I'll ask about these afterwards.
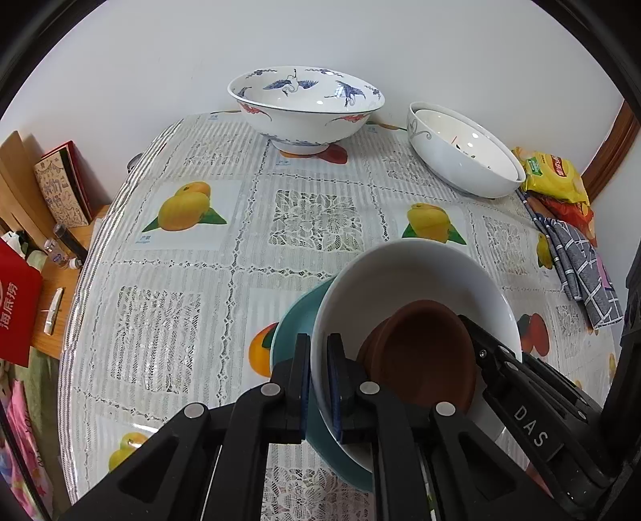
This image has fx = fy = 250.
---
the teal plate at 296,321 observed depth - 13.2 cm
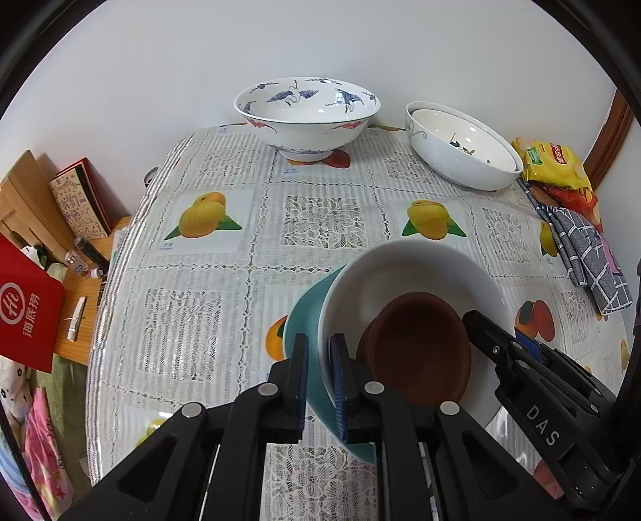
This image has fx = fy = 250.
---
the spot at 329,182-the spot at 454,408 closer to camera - The spot at 454,408
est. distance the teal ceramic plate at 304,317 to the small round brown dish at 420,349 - 7.3 cm
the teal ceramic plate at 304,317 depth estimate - 15.3 cm
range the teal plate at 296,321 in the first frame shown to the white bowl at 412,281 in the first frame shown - 7.2 cm
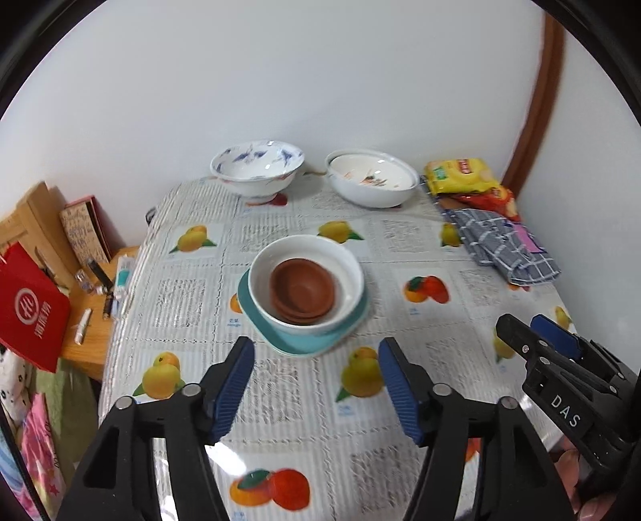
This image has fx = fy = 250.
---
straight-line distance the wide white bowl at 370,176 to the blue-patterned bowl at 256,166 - 26.1 cm
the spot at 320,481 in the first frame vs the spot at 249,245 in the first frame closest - The spot at 320,481 in the first frame
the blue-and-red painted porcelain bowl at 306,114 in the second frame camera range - 31.2 cm
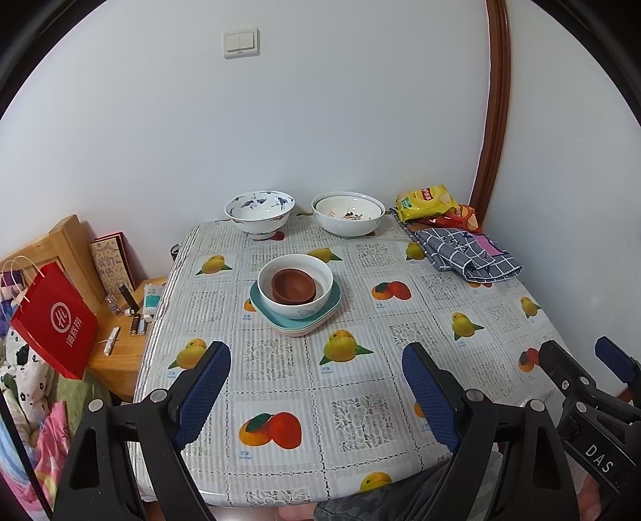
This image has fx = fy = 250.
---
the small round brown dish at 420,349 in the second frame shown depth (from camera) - 12.1 cm
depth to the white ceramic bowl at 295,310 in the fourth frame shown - 36.0 cm
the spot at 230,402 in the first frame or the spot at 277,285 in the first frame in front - The spot at 230,402 in the first frame
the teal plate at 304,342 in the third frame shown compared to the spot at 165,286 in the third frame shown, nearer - The teal plate at 304,342 in the third frame shown
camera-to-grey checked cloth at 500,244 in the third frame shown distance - 35.4 cm
